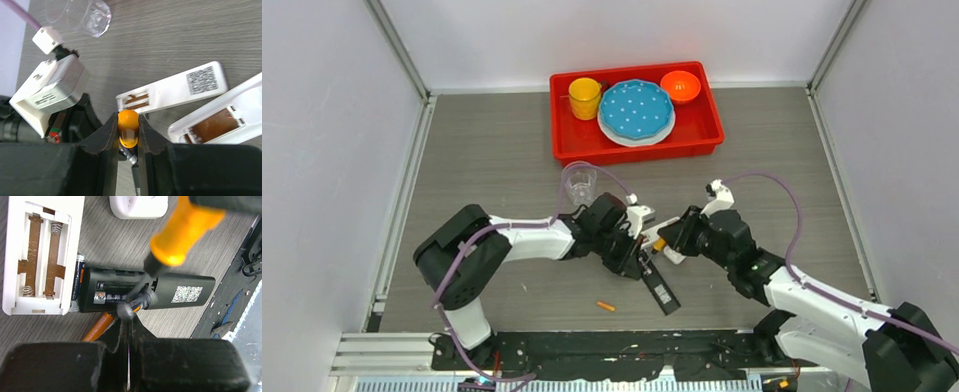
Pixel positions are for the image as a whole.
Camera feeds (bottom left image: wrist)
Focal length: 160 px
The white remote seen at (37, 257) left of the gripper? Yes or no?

Yes.

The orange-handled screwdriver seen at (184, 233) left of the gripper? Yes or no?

No.

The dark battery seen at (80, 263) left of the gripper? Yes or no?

Yes.

